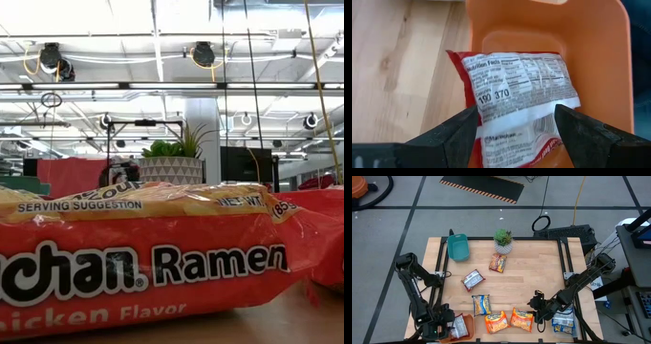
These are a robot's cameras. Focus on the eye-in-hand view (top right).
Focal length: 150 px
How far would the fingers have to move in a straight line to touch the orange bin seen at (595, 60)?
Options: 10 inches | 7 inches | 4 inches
4 inches
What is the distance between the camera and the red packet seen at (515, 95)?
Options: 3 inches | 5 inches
5 inches
